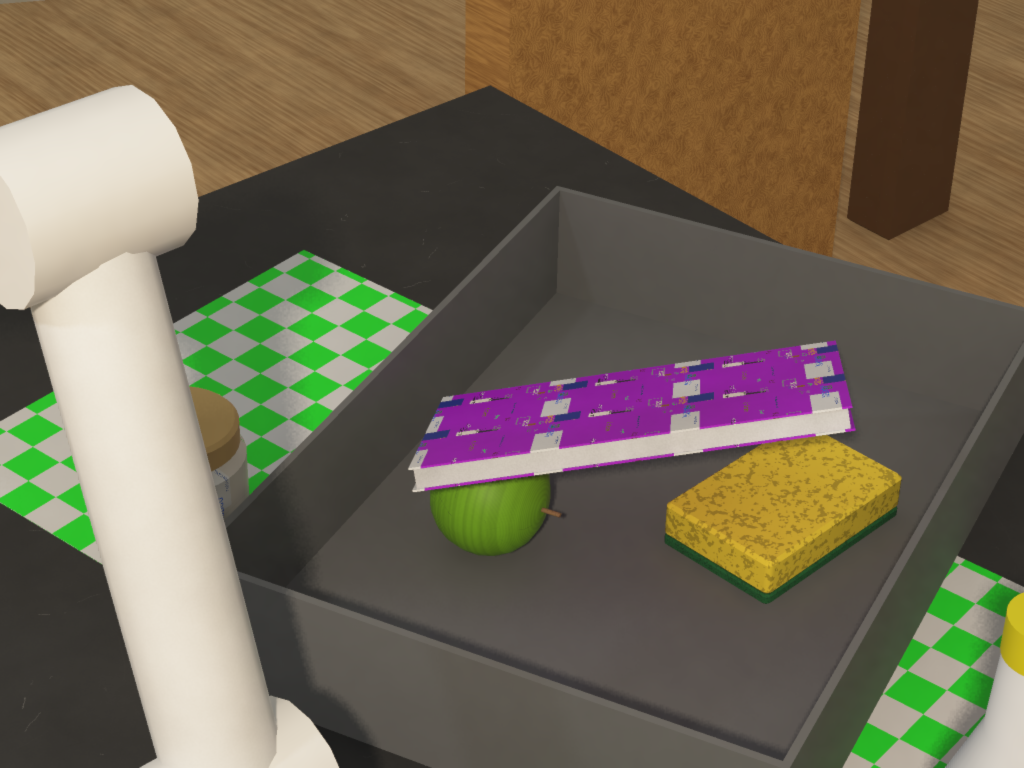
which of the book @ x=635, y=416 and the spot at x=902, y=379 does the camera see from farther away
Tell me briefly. the spot at x=902, y=379
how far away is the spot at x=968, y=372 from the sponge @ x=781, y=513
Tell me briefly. 0.18 m or so.
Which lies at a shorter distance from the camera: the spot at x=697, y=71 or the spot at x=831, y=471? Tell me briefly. Looks like the spot at x=831, y=471.
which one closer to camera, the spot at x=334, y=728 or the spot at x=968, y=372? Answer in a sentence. The spot at x=334, y=728 is in front.
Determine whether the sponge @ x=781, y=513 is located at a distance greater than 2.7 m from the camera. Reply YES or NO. NO
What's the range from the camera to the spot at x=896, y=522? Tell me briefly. 1.20 m from the camera.
